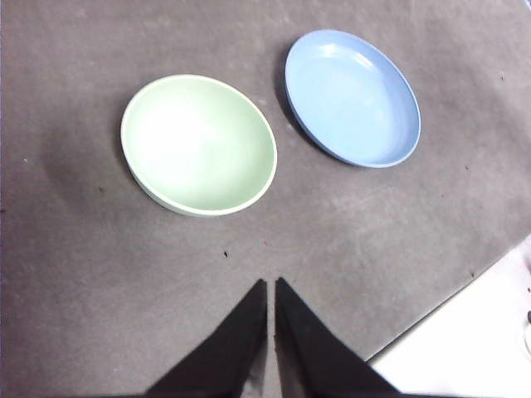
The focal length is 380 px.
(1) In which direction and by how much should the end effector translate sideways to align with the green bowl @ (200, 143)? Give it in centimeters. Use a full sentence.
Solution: The sideways correction needed to align the end effector with the green bowl @ (200, 143) is 7.2 centimeters to the left.
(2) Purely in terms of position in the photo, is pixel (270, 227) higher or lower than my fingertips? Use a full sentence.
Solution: Pixel (270, 227) is higher in the photo.
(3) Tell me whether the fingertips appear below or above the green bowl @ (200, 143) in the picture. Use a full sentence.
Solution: The fingertips appear below the green bowl @ (200, 143) in the picture.
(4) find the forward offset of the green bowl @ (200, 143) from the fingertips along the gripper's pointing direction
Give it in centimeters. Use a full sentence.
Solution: The remaining forward travel before the fingers are even with the green bowl @ (200, 143) is 26.7 centimeters.
